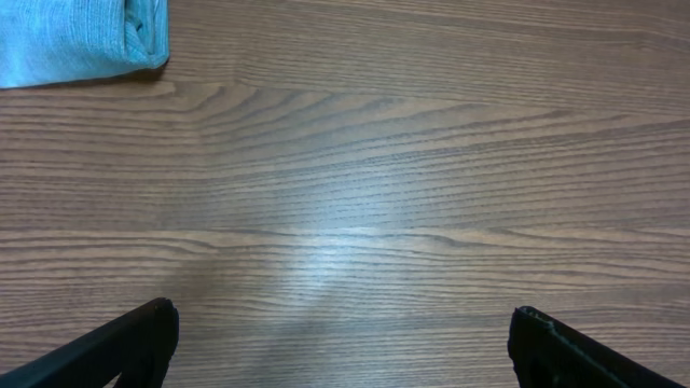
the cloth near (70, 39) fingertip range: 26.7 centimeters
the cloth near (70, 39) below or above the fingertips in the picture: above
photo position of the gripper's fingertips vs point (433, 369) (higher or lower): higher
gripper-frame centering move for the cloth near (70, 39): 18.4 centimeters to the left, then 6.4 centimeters up
